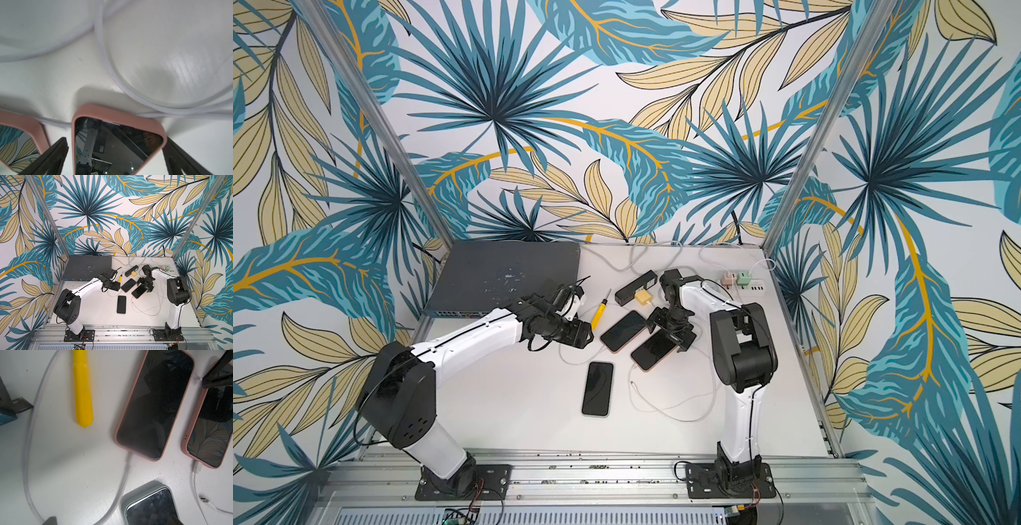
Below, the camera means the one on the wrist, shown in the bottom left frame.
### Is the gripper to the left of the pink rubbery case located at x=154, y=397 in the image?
yes

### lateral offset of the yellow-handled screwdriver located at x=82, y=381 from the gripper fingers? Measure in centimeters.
3.2 cm left

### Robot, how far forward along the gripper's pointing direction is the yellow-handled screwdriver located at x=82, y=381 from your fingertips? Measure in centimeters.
10.8 cm

